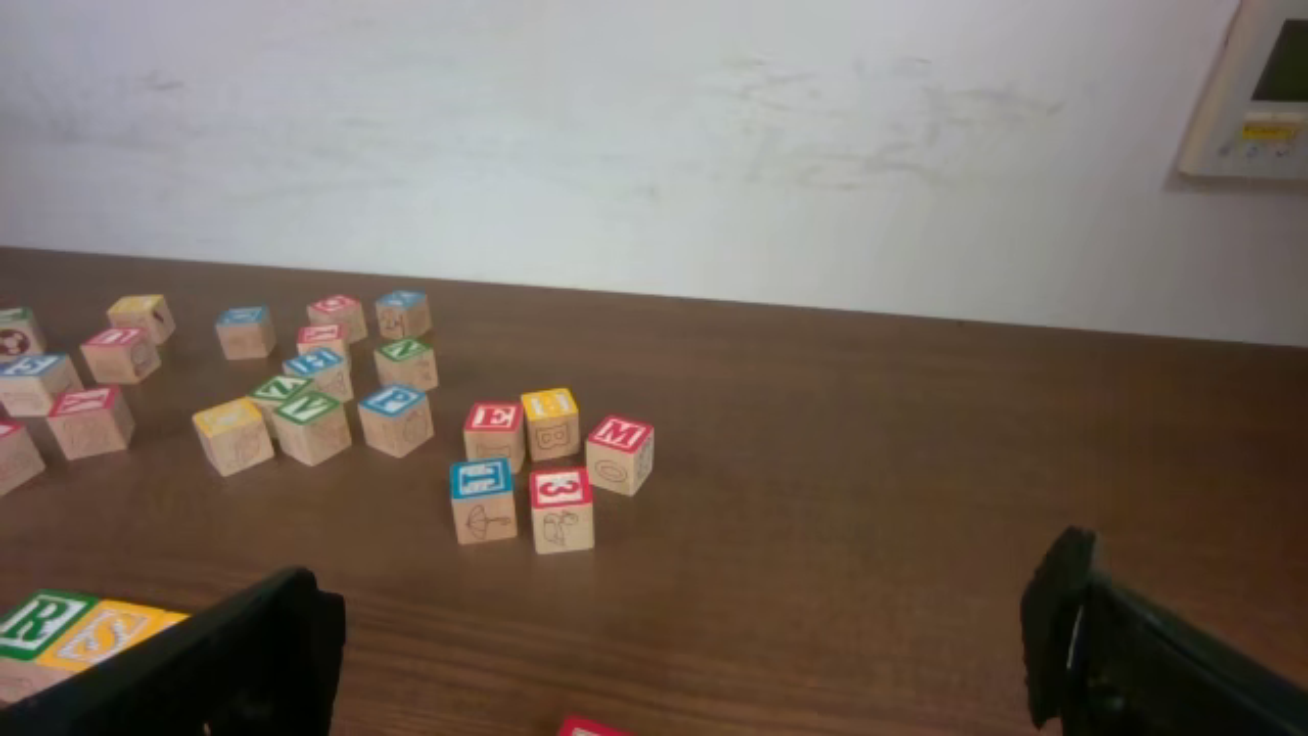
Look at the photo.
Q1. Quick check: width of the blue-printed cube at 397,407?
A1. 1.6 inches

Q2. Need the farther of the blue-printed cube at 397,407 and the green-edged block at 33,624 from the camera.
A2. the blue-printed cube

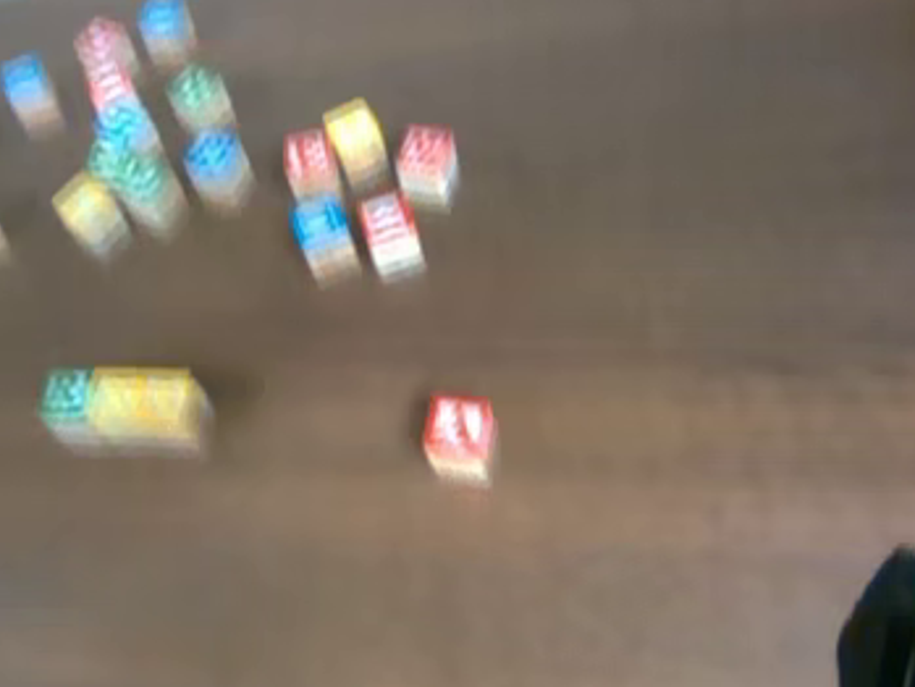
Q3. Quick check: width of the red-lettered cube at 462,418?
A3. 1.4 inches

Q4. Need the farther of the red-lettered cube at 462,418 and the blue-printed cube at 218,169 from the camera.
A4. the blue-printed cube

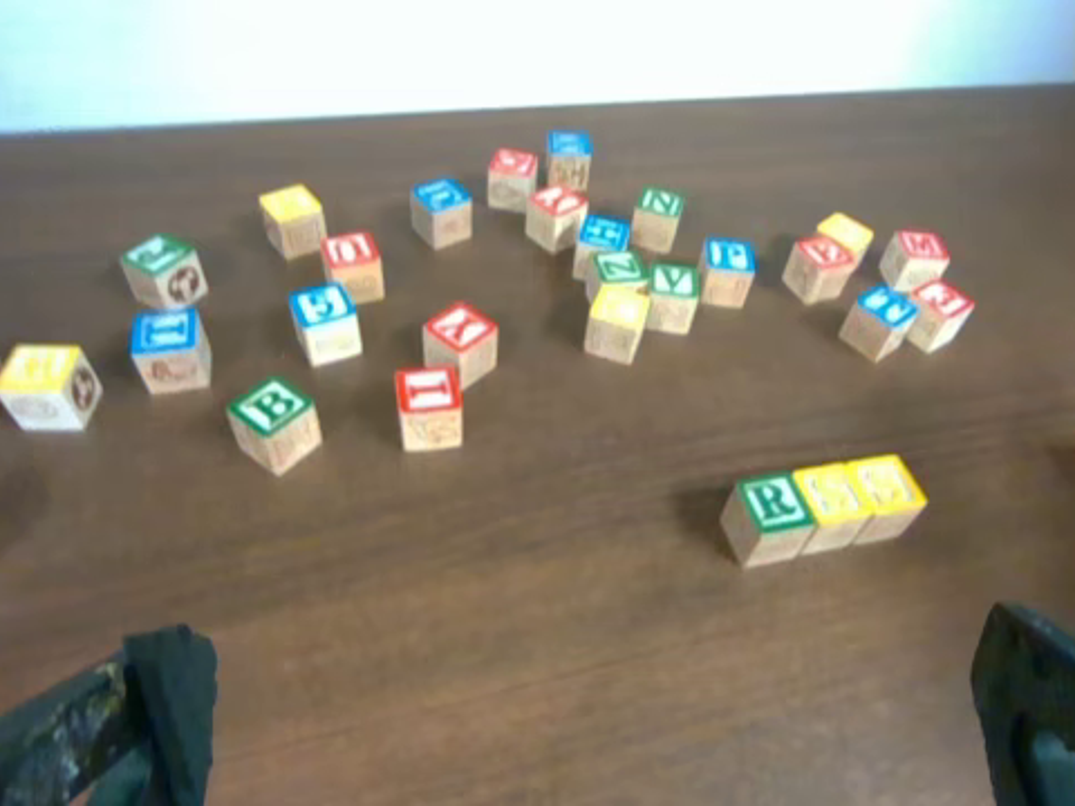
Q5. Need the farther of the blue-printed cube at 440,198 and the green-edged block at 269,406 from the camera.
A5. the blue-printed cube

